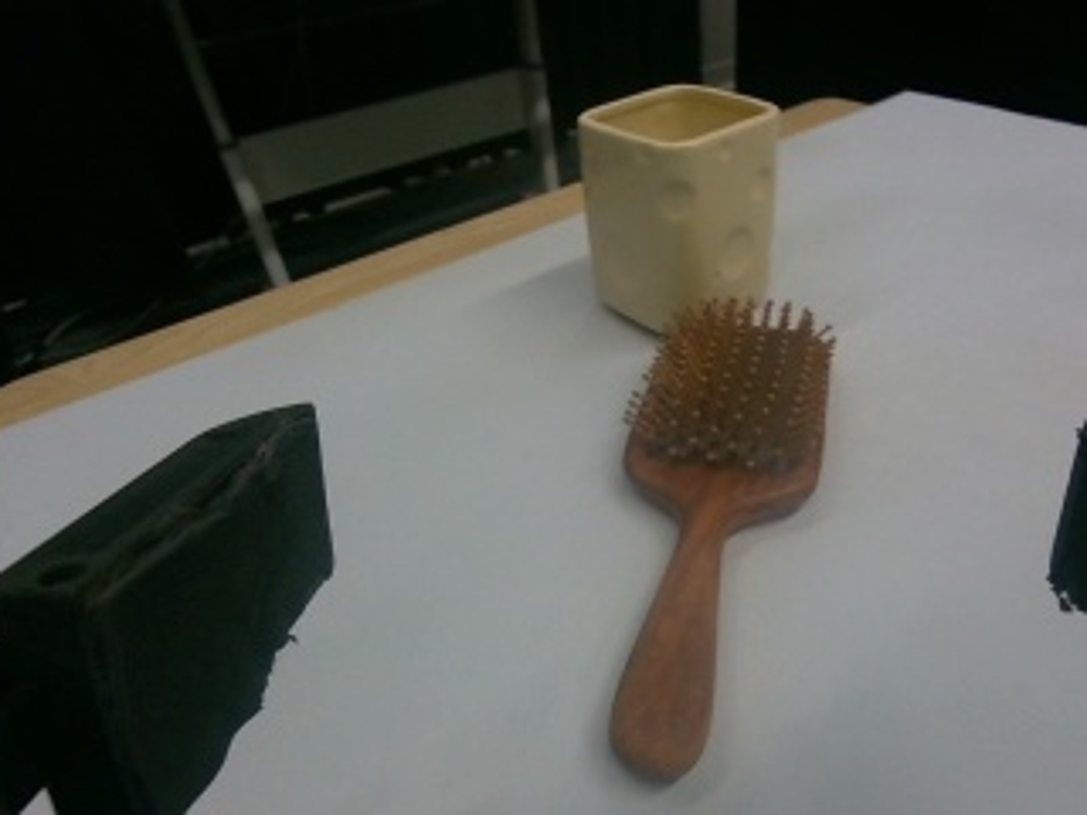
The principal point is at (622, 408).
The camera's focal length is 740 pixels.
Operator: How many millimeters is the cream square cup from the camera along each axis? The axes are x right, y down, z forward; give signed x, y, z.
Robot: (34, -115, 343)
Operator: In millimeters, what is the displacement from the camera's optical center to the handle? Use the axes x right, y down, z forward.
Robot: (14, 83, 228)
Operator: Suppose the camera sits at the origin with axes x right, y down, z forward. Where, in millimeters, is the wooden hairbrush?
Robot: (46, -1, 318)
